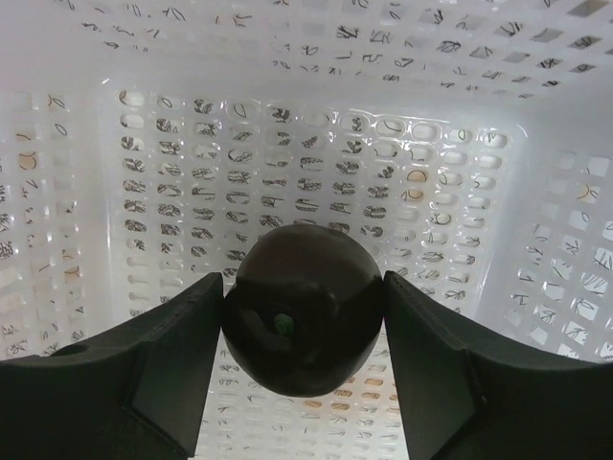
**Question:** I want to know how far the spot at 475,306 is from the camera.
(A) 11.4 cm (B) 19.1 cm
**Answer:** B

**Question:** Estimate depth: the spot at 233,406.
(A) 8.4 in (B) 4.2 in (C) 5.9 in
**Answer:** A

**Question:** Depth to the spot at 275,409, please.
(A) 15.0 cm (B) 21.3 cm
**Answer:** B

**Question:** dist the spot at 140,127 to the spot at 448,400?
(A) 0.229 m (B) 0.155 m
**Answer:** B

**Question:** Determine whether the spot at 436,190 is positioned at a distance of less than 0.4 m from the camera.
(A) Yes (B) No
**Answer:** A

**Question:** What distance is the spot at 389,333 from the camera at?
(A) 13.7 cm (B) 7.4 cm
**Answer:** A

